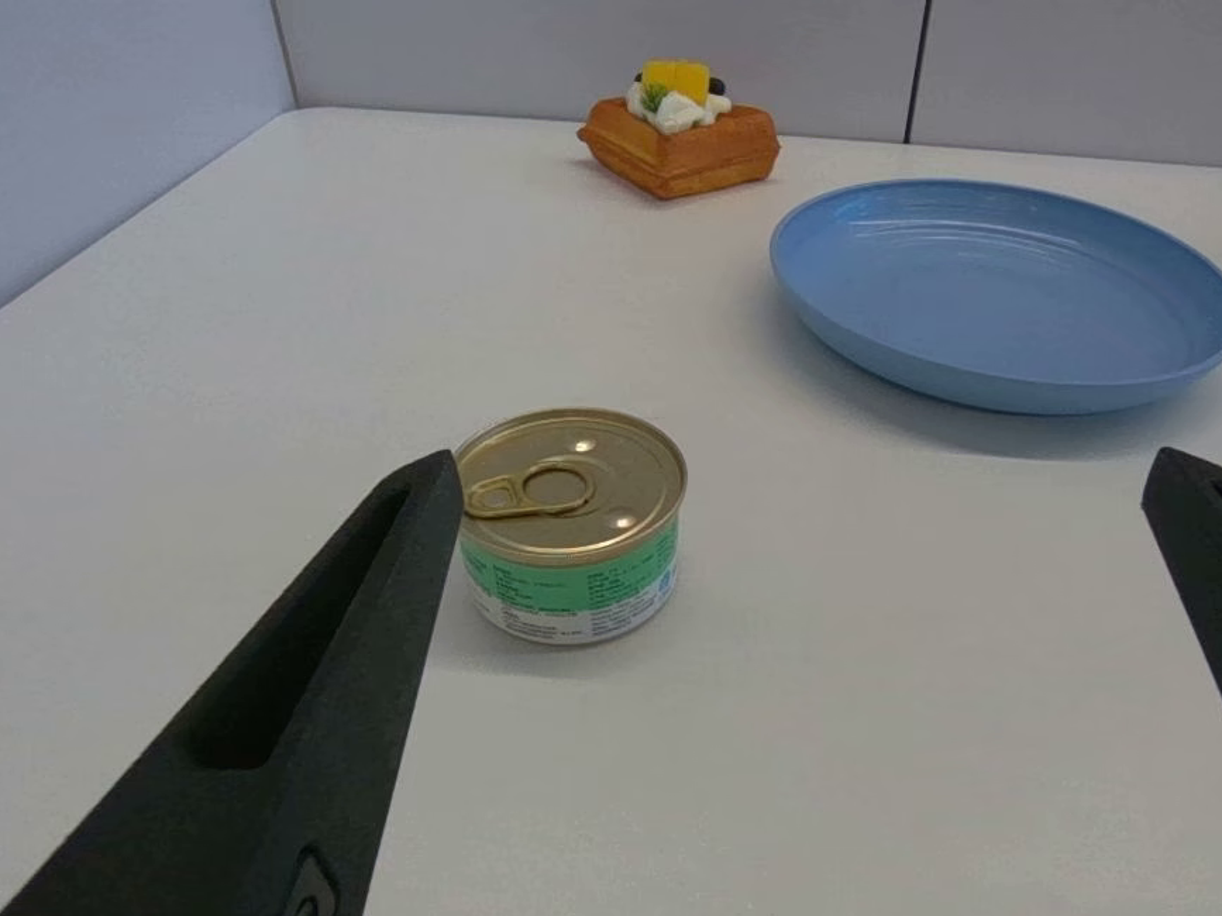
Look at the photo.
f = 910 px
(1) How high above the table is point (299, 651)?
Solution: It's 12 cm up.
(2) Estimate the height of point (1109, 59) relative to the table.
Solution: Its height is 6 cm.
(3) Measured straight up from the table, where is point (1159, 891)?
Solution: Its height is 0 cm.
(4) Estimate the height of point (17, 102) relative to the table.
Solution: It's 6 cm up.
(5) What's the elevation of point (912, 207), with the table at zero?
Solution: Its height is 2 cm.
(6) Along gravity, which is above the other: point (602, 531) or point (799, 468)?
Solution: Point (602, 531) is higher.
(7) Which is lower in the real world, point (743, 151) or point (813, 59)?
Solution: It's point (743, 151).
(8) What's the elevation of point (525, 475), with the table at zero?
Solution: It's 3 cm up.
